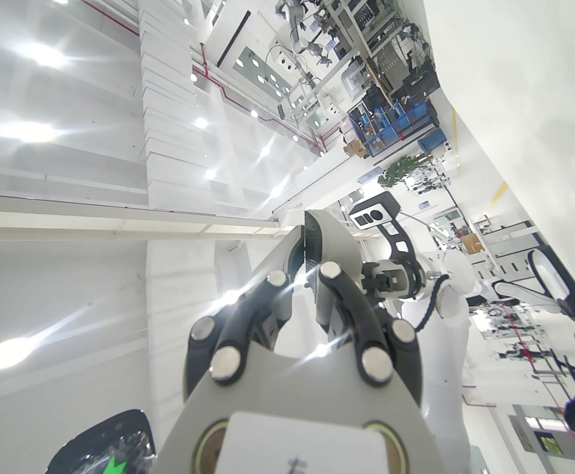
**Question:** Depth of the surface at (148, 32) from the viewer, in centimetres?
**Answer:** about 423.5 centimetres

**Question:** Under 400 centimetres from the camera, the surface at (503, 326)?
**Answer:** no

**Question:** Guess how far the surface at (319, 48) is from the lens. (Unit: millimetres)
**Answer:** about 3157 millimetres

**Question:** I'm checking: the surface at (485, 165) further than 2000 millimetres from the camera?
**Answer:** yes

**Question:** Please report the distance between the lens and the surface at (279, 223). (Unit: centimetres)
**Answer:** about 686.4 centimetres

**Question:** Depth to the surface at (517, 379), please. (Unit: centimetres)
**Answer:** about 575.5 centimetres

